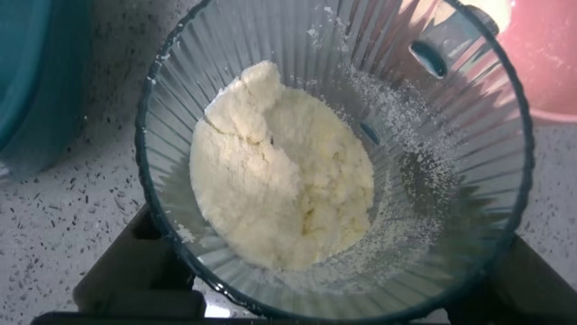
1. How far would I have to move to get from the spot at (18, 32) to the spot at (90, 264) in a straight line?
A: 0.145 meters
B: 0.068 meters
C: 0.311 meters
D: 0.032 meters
A: 0.145 meters
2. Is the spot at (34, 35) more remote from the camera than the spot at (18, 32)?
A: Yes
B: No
B: No
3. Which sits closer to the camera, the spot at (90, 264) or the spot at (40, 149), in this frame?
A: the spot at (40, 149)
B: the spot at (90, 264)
A: the spot at (40, 149)
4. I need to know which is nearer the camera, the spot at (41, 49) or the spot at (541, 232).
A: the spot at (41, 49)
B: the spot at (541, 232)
A: the spot at (41, 49)
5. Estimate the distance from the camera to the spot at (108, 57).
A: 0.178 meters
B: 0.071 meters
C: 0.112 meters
A: 0.178 meters
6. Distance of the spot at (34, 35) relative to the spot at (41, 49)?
0.004 meters.
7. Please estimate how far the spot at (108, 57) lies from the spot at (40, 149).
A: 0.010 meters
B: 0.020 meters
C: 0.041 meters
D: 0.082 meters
D: 0.082 meters
